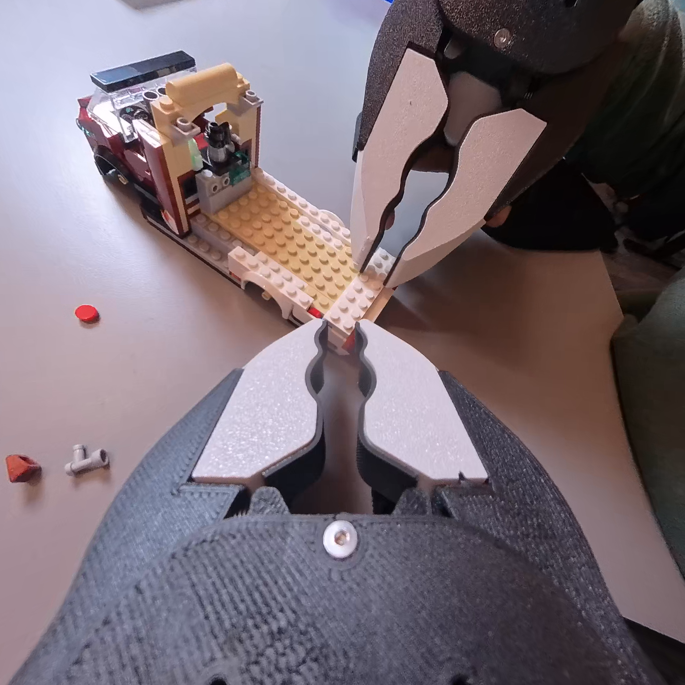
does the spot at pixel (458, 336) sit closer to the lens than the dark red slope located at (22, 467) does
nope
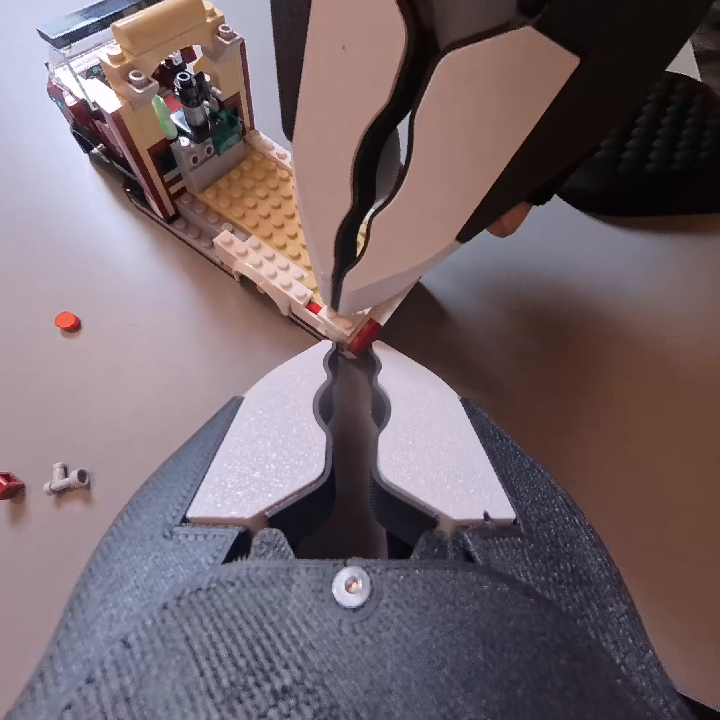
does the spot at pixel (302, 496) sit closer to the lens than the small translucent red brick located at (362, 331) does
yep
